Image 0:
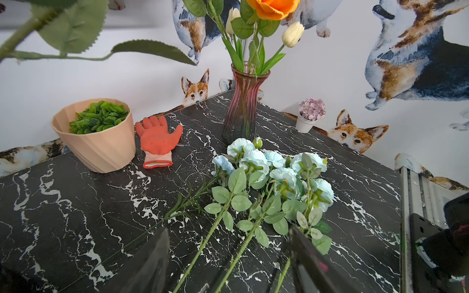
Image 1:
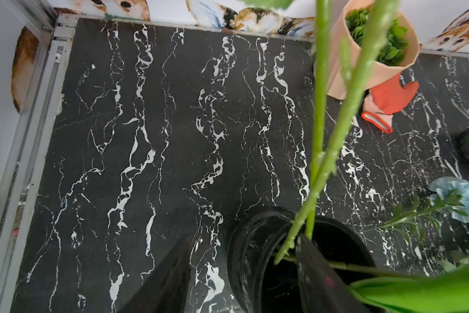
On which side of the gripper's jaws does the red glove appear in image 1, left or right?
right
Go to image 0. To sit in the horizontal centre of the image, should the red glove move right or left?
right
